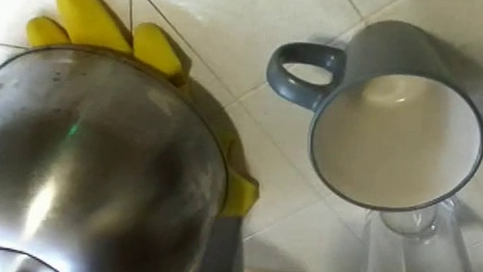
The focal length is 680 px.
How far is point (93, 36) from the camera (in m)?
0.45
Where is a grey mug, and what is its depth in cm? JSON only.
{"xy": [397, 132], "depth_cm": 44.0}
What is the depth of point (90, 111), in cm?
41.2
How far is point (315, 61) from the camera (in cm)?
42.7
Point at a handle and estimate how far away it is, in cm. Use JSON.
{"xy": [298, 92], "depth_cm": 42.9}
